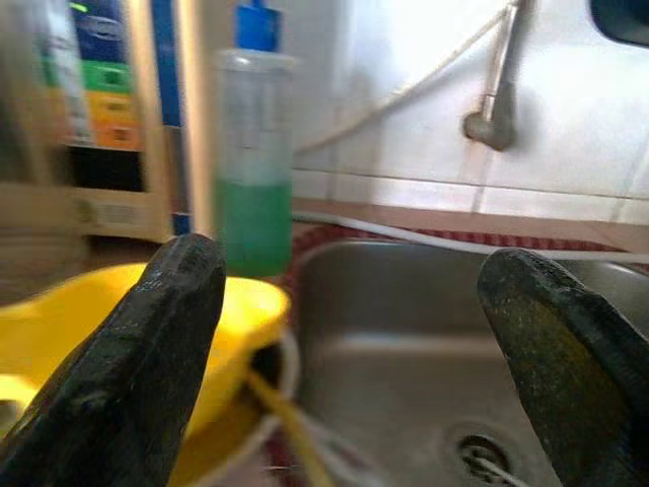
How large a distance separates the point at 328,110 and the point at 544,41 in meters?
0.251

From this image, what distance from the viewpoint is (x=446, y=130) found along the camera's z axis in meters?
0.485

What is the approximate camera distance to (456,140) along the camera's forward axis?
492 millimetres

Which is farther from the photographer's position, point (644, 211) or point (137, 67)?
point (644, 211)

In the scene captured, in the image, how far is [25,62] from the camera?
0.262 meters

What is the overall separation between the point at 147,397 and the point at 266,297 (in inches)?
6.50

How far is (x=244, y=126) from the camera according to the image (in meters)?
0.287

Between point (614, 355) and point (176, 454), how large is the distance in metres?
0.077

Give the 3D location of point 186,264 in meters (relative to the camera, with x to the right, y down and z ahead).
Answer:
(-0.029, 0.004, 0.083)

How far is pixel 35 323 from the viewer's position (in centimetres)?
19.3

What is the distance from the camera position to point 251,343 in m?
0.199

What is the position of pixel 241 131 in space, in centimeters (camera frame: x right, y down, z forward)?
(-6.1, -8.0, 28.9)

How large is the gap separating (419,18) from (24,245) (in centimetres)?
42.3

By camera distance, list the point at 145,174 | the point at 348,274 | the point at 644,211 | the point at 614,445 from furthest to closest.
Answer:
the point at 644,211, the point at 348,274, the point at 145,174, the point at 614,445

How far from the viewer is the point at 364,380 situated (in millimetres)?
459

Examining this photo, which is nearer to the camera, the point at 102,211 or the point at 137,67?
the point at 137,67

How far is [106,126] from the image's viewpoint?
29.0 centimetres
